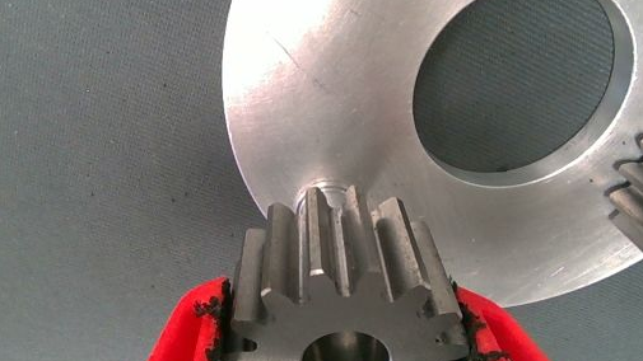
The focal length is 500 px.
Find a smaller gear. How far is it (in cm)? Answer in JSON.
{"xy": [346, 314], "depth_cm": 7.9}
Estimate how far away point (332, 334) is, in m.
0.094
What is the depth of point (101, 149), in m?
0.128
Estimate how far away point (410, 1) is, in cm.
10.7
